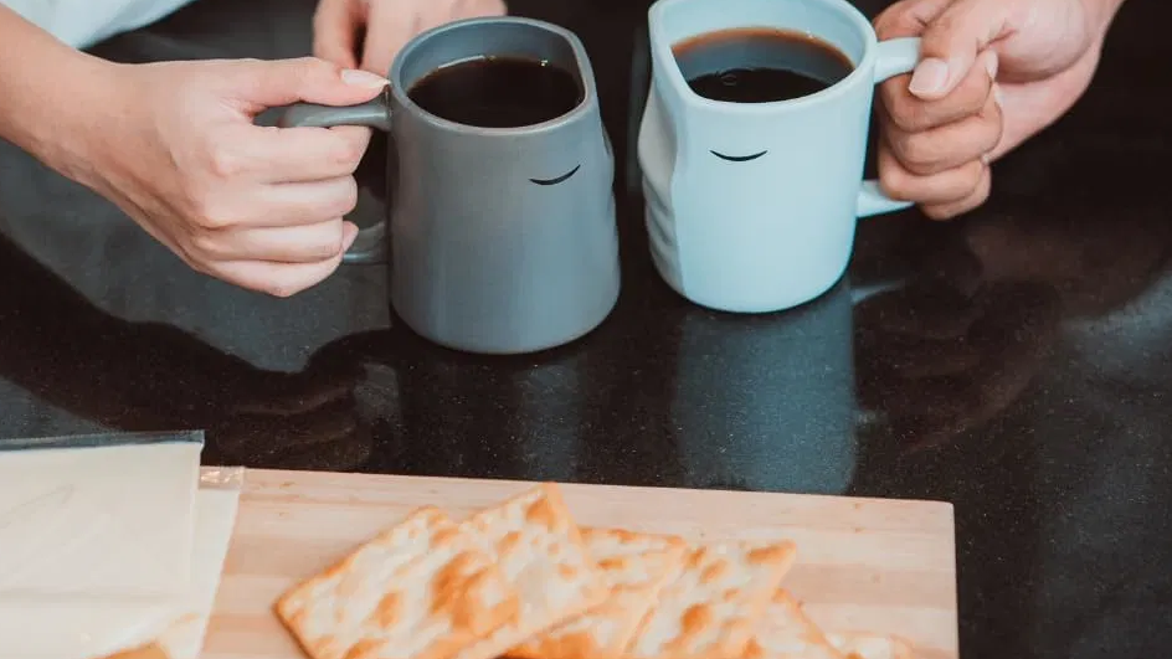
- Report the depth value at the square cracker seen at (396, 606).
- 86.7 cm
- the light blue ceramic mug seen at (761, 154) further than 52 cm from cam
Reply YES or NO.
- YES
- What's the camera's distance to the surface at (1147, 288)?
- 101.7 cm
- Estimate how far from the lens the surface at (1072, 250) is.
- 103.8 cm
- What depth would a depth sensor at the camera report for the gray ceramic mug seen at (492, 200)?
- 92.3 cm
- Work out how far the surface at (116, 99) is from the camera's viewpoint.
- 97.8 cm
